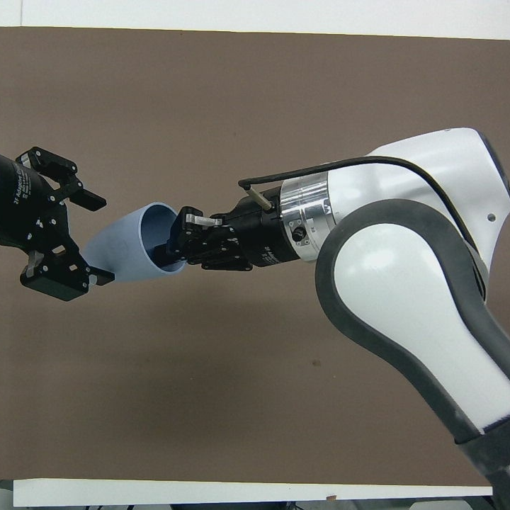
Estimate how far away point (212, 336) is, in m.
0.840
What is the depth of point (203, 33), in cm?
88.3
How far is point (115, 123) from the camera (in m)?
0.877
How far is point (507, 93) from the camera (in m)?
0.880
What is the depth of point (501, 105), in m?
0.879
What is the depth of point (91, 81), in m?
0.881
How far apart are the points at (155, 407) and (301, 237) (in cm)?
52.3
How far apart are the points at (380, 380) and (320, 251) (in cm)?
58.1
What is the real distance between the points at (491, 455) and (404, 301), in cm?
9.6
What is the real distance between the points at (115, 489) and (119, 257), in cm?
50.7
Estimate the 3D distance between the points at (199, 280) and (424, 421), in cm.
45.6
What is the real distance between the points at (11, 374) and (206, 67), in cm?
64.1
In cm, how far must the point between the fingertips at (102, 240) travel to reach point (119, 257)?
4.7
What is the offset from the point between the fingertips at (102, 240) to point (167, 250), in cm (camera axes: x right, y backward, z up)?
7.3, 0.2, -1.1
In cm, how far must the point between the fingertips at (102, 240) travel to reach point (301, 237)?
23.4
